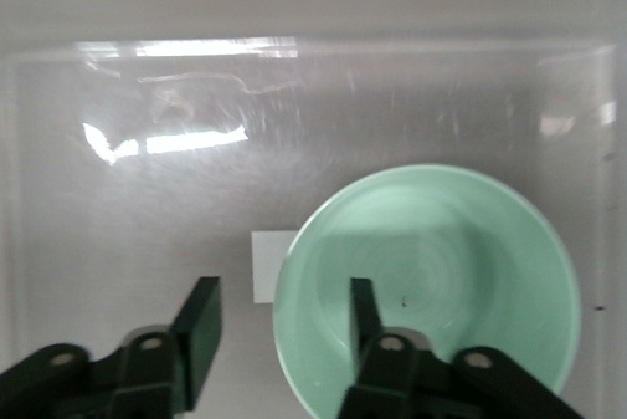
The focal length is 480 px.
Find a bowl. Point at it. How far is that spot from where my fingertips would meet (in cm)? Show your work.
Where the fingertips would meet: pixel (282, 323), depth ~ 16.4 cm
Bowl: pixel (458, 272), depth ~ 23.3 cm
Forward = object depth - fingertip depth = 23.3 - 16.4 = 6.9 cm
Right of the fingertips ~ 8.1 cm
Down from the fingertips ~ 0.2 cm
Distance = sqrt(forward**2 + right**2 + down**2) = sqrt(6.9**2 + 8.1**2 + 0.2**2) = 10.6 cm
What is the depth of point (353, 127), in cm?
23.4
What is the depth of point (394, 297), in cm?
23.6
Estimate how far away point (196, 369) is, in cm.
12.9
